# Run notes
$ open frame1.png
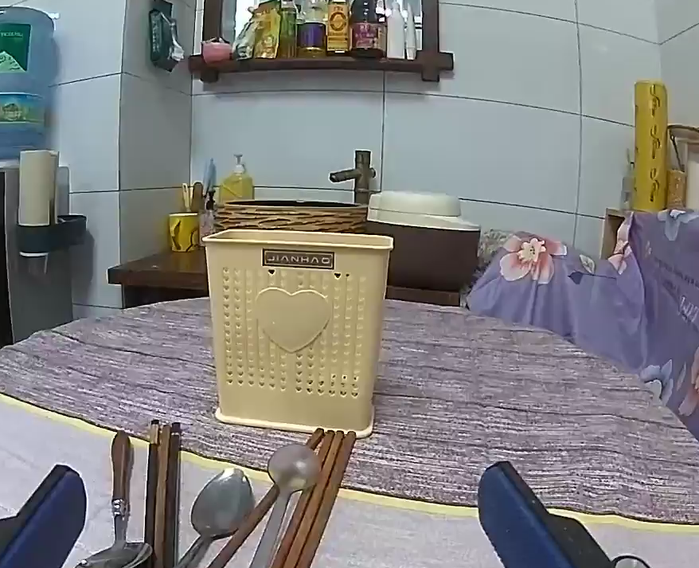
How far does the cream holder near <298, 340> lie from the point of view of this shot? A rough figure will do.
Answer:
37 cm.
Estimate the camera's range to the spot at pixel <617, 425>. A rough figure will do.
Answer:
40 cm.
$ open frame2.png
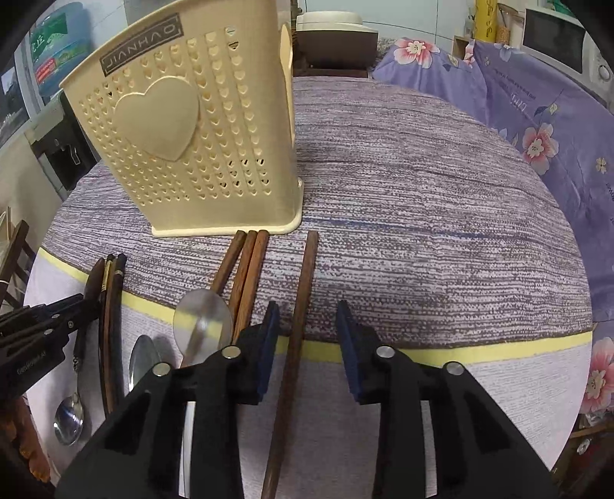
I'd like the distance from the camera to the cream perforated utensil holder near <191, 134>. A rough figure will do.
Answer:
10 cm.
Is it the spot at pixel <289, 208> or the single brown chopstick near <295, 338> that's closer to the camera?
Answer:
The single brown chopstick near <295, 338>.
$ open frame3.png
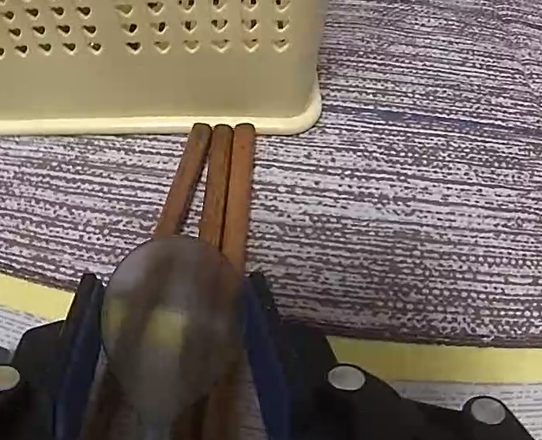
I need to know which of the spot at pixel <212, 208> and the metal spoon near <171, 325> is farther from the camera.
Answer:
The spot at pixel <212, 208>.
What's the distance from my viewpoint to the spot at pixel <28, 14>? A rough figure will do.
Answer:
12 cm.
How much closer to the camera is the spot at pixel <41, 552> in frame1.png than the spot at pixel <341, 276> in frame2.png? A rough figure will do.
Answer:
7 cm.
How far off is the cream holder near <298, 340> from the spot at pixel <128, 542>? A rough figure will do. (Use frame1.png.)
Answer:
19 cm.
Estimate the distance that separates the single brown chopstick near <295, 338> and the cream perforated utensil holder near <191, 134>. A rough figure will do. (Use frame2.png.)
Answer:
12 cm.
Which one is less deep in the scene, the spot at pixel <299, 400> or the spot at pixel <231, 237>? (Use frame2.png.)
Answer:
The spot at pixel <299, 400>.
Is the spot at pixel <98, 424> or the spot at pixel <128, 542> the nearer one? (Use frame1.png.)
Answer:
The spot at pixel <128, 542>.
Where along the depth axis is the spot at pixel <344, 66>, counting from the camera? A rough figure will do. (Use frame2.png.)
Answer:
51 cm.
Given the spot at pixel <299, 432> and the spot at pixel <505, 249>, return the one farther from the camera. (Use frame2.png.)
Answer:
The spot at pixel <505, 249>.
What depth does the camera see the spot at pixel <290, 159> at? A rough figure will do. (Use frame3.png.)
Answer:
16 cm.
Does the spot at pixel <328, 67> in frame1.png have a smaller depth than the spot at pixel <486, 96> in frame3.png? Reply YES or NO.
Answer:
NO.
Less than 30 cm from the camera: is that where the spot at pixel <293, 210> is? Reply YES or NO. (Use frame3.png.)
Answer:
YES.
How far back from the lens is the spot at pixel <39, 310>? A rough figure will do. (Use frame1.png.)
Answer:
101 cm.
